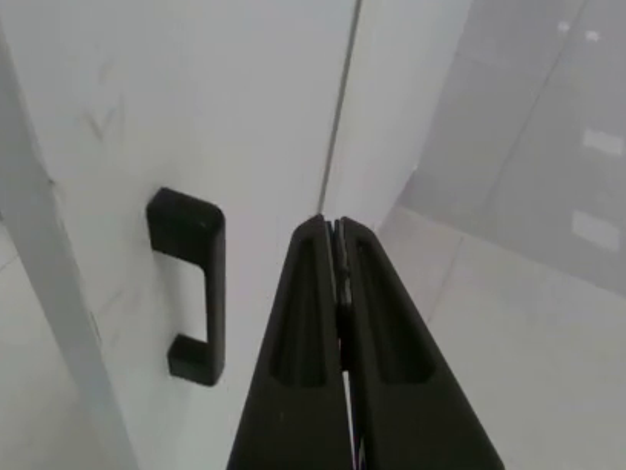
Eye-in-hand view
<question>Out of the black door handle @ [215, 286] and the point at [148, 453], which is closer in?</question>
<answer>The black door handle @ [215, 286] is in front.</answer>
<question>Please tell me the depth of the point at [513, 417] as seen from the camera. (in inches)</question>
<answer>The point at [513, 417] sits about 34.8 inches away.</answer>
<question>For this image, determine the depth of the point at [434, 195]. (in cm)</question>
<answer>Somewhere near 122.4 centimeters.</answer>
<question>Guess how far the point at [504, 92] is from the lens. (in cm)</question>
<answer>That's 100.9 centimeters.</answer>
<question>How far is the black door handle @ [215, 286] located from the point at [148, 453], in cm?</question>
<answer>Straight line: 9.2 centimeters.</answer>
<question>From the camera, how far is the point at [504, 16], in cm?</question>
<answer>That's 93.0 centimeters.</answer>
